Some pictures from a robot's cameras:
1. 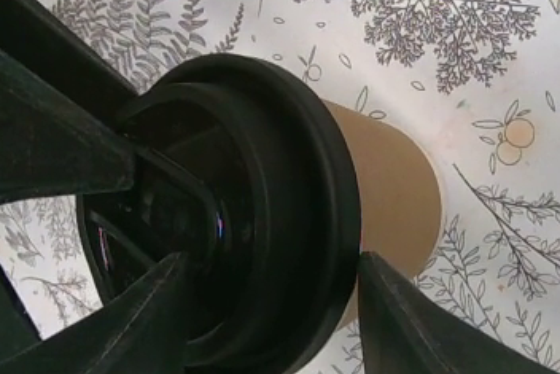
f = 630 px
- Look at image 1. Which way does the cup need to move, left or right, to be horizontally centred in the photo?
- Left.
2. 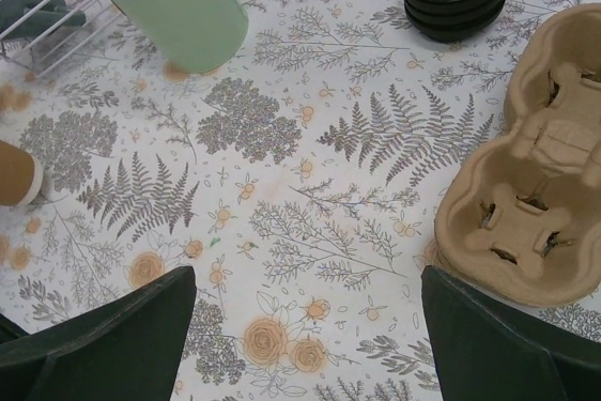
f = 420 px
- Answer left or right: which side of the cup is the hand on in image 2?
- Right.
